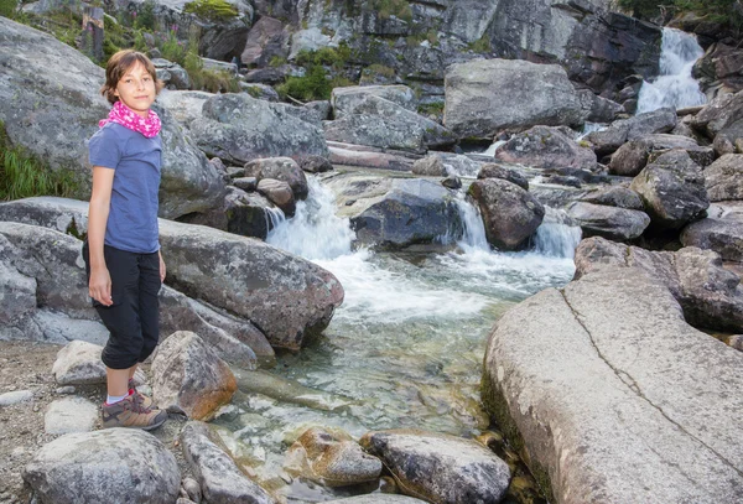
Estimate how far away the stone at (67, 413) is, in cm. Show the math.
Opposite edges: (43, 416), (98, 416)
Actual span ≈ 30.2 cm
Span in the image = 98 − 43 = 55 px
Focal length ≈ 610 px
Depth = focal length × actual span / span in the image = 610 × 30.2 / 55 = 334.9 cm
